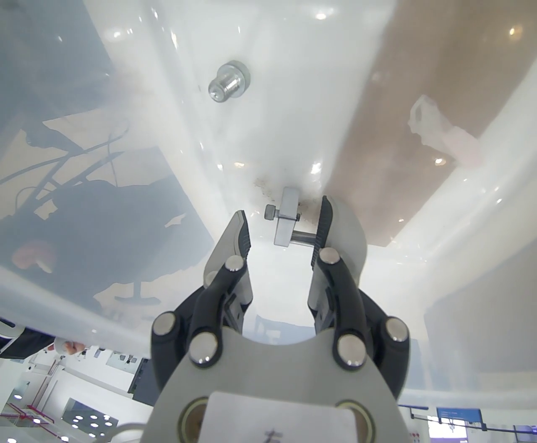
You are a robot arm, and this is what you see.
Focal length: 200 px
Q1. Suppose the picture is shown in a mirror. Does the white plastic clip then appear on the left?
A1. Yes.

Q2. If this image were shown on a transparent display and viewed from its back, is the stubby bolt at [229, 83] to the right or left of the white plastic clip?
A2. Right.

